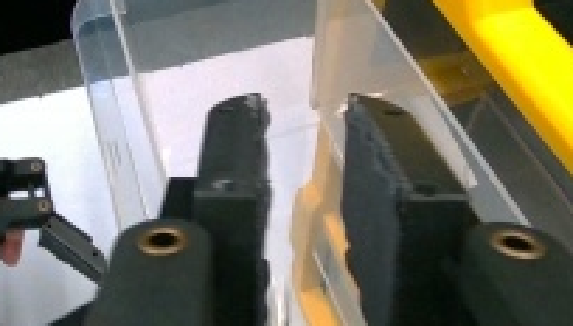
- lens-to-surface at (529, 96) distance (inches): 5.2
- sensor-to-surface at (428, 243) distance (inches): 3.1
- nearer to lens (the surface at (206, 54) / the surface at (504, 217)): surface at (504, 217)
- depth of the surface at (141, 29) (inches): 7.0
- camera-to-surface at (102, 265) distance (inches): 11.8
- the surface at (153, 37) depth (inches): 7.1
- the surface at (141, 29) / the surface at (529, 96) distance (inches): 4.2
